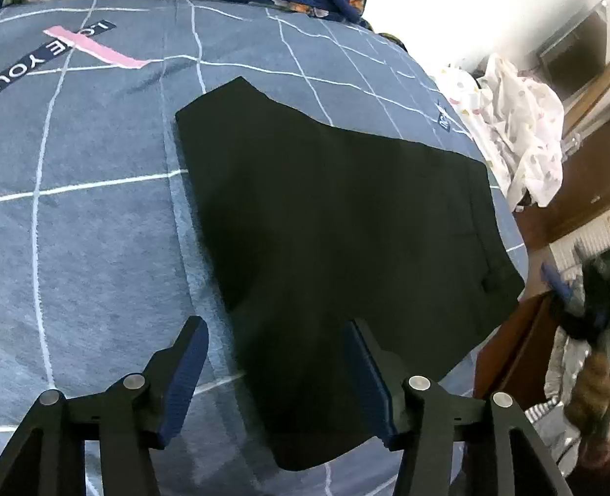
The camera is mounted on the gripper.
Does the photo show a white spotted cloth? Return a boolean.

true

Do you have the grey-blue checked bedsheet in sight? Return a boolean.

true

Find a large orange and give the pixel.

not in this picture

